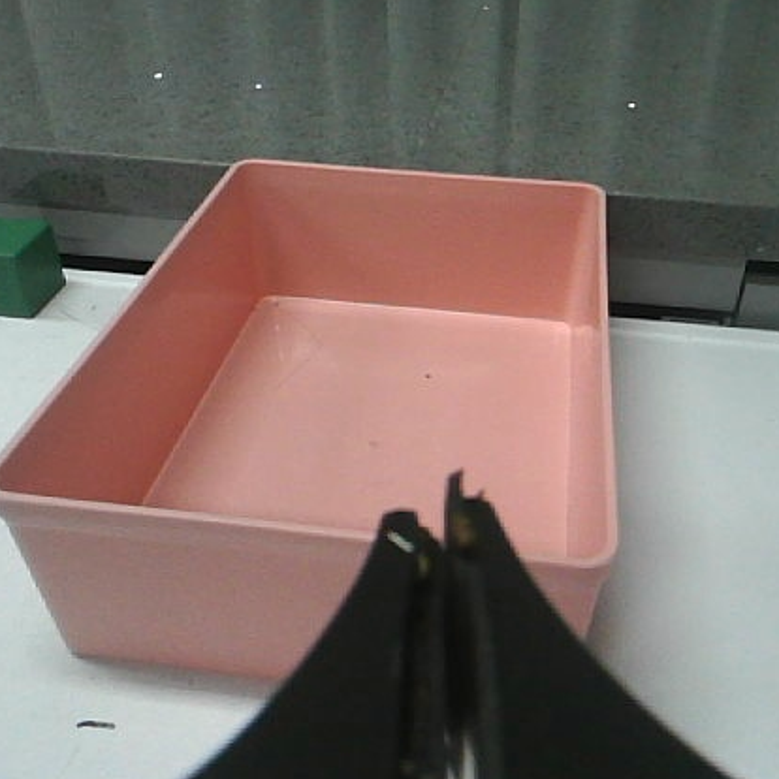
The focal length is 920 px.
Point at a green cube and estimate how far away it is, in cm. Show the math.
Position in the image: (4, 260)
Opposite edges: (5, 219), (5, 315)
Size in the image = 315 - 219 = 96 px
Physical size ≈ 6.6 cm
Depth = focal length × physical size / size in the image = 920 × 6.6 / 96 = 63.2 cm
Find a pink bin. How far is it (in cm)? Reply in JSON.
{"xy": [347, 335], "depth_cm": 60.6}
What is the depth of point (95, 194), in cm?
64.4
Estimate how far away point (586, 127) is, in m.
0.688
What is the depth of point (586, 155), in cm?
64.4
